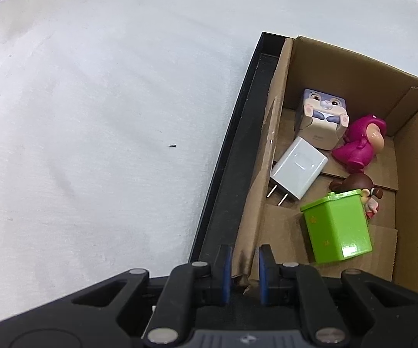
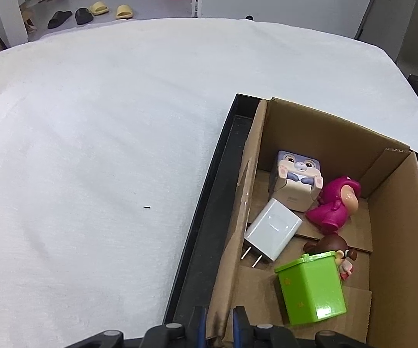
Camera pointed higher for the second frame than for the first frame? Yes.
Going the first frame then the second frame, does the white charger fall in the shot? Yes.
